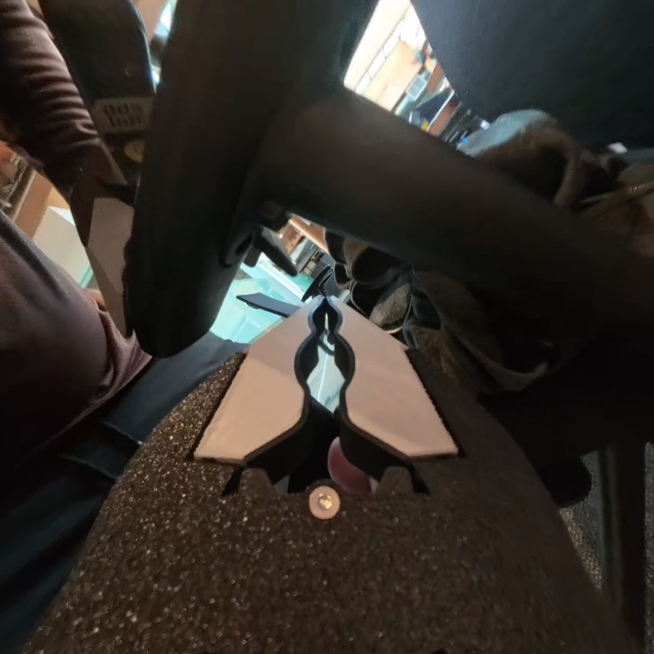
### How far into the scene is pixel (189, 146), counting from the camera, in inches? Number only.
4.0

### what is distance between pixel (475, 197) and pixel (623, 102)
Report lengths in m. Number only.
0.303

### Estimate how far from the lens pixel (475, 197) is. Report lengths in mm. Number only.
110

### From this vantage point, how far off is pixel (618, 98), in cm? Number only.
25.4

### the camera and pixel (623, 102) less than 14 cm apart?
No.

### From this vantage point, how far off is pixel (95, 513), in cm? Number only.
21.1

